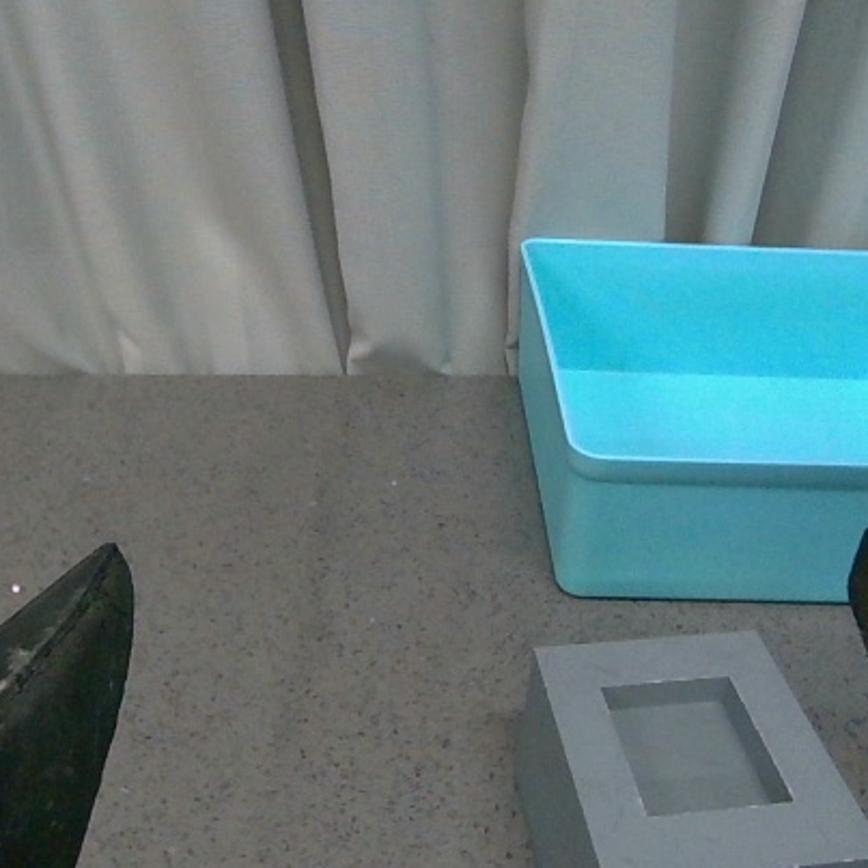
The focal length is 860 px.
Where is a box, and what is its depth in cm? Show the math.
Position in the image: (681, 782)
Opposite edges: (518, 772), (836, 772)
Size in pixels = 836 - 518 = 318 px
Physical size ≈ 11.7 cm
Depth = focal length × physical size / size in pixels = 860 × 11.7 / 318 = 31.6 cm
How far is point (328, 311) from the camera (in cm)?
59.9
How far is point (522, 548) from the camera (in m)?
0.482
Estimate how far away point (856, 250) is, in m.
0.606
